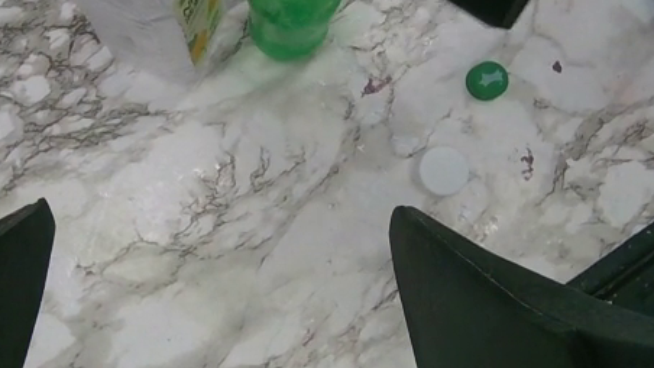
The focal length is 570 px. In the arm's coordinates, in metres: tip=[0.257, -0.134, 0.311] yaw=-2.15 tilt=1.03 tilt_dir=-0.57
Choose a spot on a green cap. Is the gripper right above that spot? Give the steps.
Green cap: at (488, 80)
Going straight down, the gripper lands at: (242, 229)
Offset right in the image: about 0.191 m
Offset up in the image: about 0.114 m
Image right, in the arm's axes = (cos(yaw), sin(yaw)) = (cos(-2.15), sin(-2.15)) = (-0.547, -0.837)
Image up, in the arm's axes = (-sin(yaw), cos(yaw)) = (0.837, -0.547)
Move = offset right * image right + offset up * image up = 0.191 * (-0.547, -0.837) + 0.114 * (0.837, -0.547) = (-0.009, -0.222) m
Target = tip + move = (0.257, -0.134) + (-0.009, -0.222) = (0.248, -0.356) m
Distance to move = sqrt((-0.009)^2 + (-0.222)^2) = 0.222 m
Lined up (within 0.02 m)? 0.222 >= 0.02, so no
